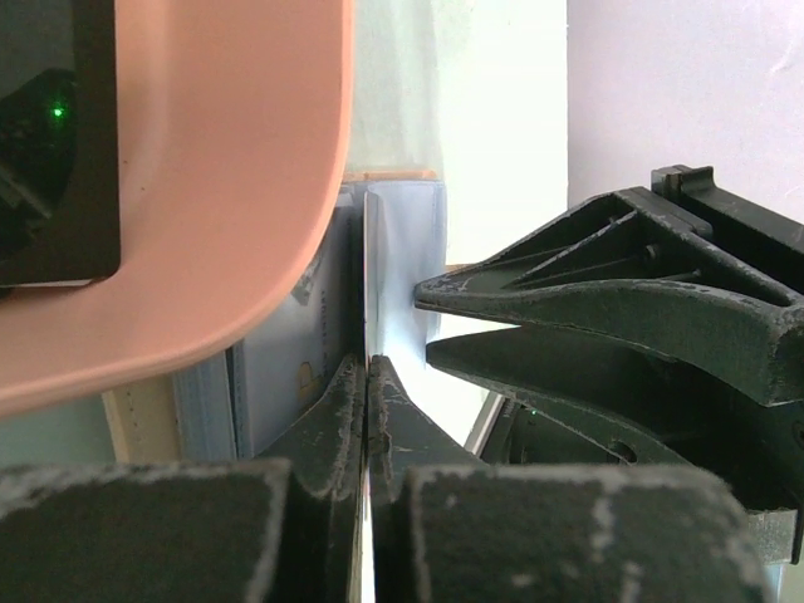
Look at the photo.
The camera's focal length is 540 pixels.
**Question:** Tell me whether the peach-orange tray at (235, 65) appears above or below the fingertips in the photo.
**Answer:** Above.

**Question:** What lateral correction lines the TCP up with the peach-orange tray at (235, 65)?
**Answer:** 2.1 centimeters left.

